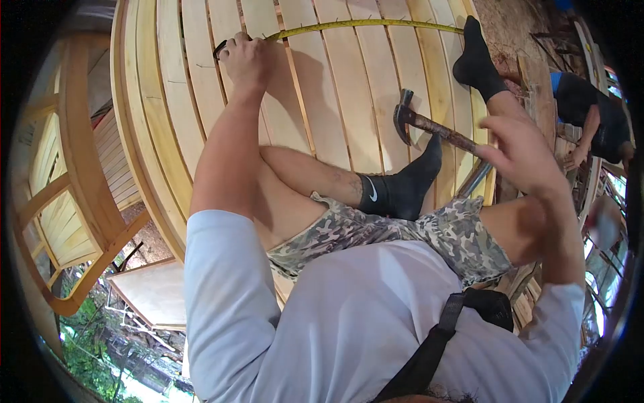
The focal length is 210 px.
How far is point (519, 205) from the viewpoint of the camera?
264 mm

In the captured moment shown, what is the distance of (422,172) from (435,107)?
0.179 meters

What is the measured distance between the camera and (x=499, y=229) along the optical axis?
0.920 feet

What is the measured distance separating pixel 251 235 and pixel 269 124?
0.286 meters

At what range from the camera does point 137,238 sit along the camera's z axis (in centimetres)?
166.2

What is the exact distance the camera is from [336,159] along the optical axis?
461 mm

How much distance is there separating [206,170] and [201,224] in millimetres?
67

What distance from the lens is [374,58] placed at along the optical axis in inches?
14.48

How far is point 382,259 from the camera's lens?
1.056 feet

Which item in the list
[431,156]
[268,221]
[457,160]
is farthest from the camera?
[457,160]

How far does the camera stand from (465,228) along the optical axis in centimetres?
34.0

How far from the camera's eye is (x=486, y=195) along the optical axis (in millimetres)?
543

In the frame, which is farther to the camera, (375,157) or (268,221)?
(375,157)

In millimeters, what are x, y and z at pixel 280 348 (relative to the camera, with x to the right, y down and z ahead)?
(-46, 141, 161)

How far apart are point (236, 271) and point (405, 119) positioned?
1.405 ft

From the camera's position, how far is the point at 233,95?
0.275 metres

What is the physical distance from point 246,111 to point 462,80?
1.658 ft

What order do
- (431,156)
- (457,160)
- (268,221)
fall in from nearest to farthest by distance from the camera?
1. (268,221)
2. (431,156)
3. (457,160)

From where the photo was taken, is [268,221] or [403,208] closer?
[268,221]

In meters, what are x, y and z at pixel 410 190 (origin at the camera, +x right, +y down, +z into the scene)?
(0.193, -0.030, 0.449)

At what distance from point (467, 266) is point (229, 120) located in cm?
49.6

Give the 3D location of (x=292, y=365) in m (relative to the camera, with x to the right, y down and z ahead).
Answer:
(-0.032, 0.151, 0.147)

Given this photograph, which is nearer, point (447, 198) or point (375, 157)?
point (375, 157)
